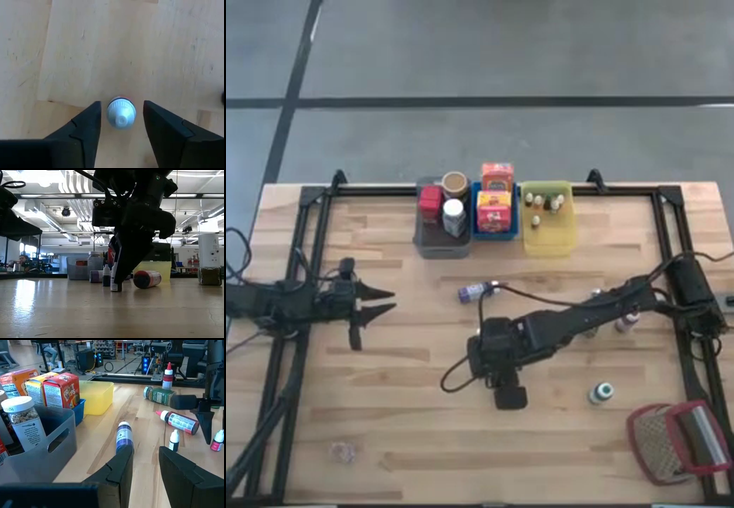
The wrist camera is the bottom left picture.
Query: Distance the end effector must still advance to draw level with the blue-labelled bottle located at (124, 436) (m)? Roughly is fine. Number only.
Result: 0.18
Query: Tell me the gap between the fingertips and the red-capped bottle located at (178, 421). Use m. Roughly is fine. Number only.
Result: 0.28
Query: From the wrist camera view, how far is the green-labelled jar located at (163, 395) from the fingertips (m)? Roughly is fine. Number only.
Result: 0.42
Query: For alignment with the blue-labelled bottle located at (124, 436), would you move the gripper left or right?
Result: left
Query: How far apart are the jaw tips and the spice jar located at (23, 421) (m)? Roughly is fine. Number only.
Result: 0.25
